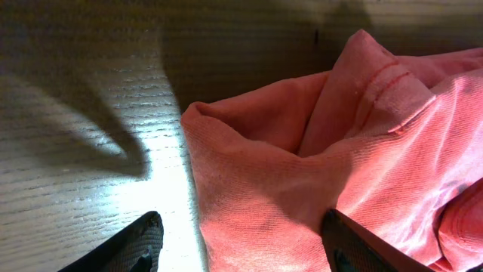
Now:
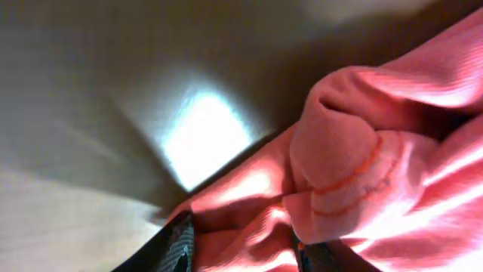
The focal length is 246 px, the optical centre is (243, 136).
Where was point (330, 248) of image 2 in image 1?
on the gripper
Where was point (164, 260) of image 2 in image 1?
on the gripper
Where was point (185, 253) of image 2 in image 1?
on the gripper
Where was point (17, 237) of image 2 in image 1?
out of view
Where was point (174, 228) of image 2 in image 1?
on the gripper
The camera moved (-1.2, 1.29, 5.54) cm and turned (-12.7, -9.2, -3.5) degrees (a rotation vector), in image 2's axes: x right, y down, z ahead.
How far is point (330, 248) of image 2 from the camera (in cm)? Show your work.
Same point in image 1: it moves with the camera, so can't triangulate
Estimated depth: about 6.3 cm
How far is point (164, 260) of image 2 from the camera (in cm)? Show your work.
Same point in image 1: it moves with the camera, so can't triangulate
Estimated depth: about 6.2 cm
